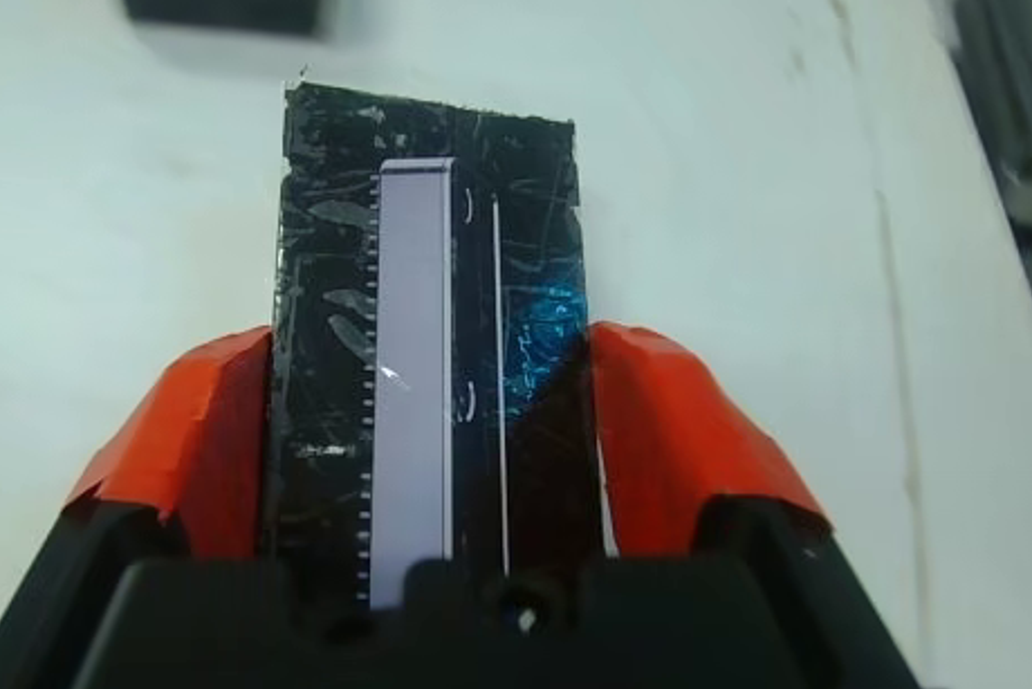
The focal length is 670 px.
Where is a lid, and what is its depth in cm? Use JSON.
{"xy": [422, 205], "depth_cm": 12.3}
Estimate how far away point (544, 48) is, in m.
0.18
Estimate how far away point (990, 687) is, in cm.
15.0
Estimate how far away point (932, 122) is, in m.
0.20
